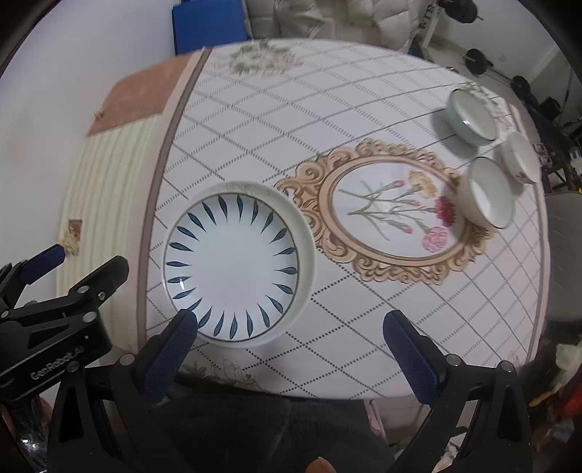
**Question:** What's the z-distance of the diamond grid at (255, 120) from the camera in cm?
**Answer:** About 30.4 centimeters.

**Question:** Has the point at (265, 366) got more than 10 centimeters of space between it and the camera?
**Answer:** yes

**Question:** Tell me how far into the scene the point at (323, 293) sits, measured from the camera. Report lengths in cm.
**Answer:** It's about 27.3 centimeters away.

